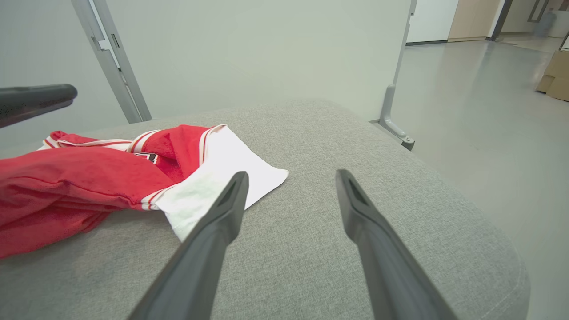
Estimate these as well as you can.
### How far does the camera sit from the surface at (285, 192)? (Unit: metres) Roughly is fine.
Roughly 0.25 m from the viewpoint.

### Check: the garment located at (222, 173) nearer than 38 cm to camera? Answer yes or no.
yes

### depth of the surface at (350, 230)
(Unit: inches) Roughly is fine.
It's about 3 in away.

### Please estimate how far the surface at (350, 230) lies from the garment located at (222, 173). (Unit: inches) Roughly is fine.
About 7 in.

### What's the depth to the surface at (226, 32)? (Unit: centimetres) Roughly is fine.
66 cm or so.

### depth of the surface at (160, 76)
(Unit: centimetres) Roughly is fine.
About 68 cm from the camera.

